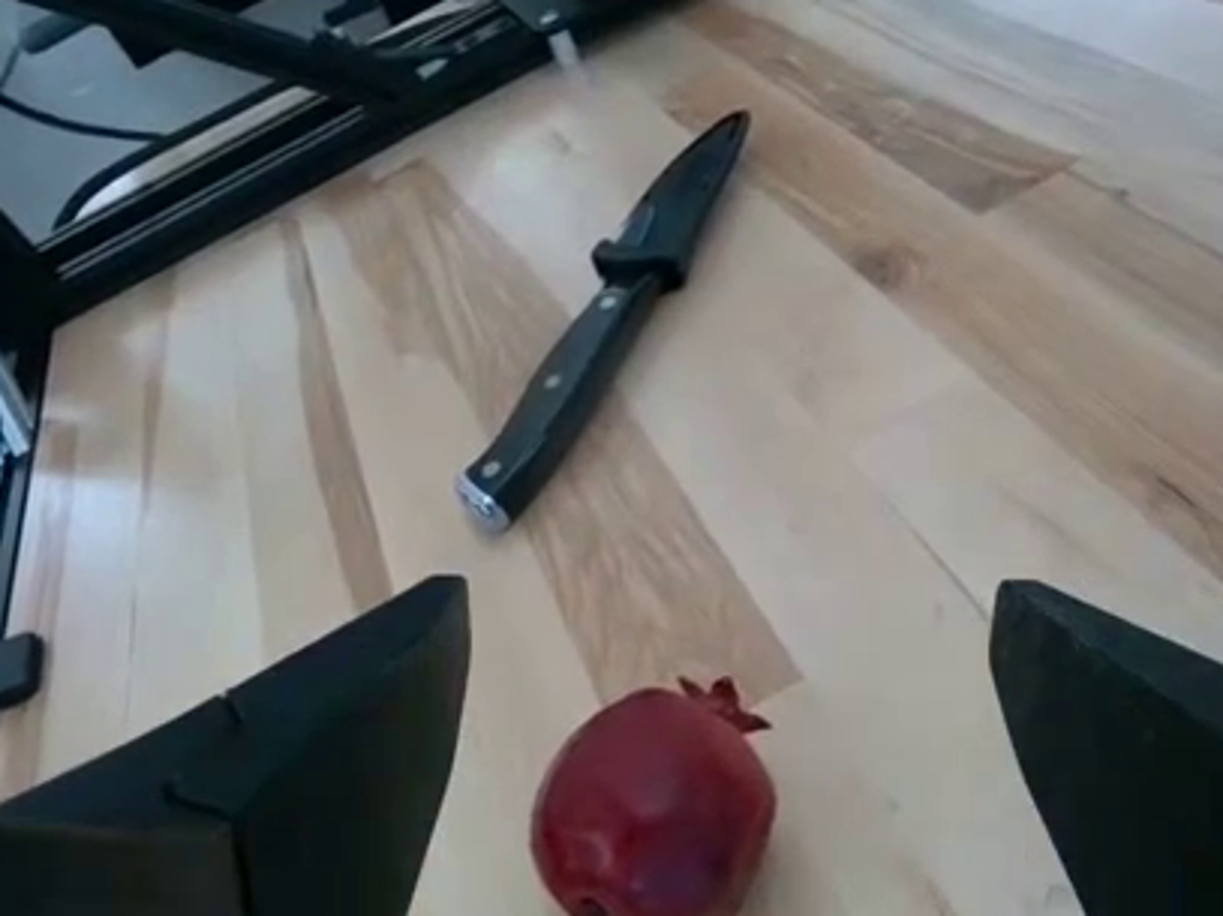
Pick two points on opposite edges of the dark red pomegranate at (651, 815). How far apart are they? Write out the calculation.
Physical span: about 4.5 cm
Endpoints: (533, 815), (773, 815)
Span in the image = 773 - 533 = 240 px
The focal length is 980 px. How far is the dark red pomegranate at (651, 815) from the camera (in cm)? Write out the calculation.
Depth = focal length * physical span / span in the image = 980 * 4.5 / 240 = 18.4 cm
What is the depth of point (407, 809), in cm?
8.8
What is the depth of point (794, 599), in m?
0.241
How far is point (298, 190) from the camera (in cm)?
50.9
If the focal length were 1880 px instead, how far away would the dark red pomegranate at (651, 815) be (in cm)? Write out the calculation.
Depth = focal length * physical span / span in the image = 1880 * 4.5 / 240 = 35.2 cm
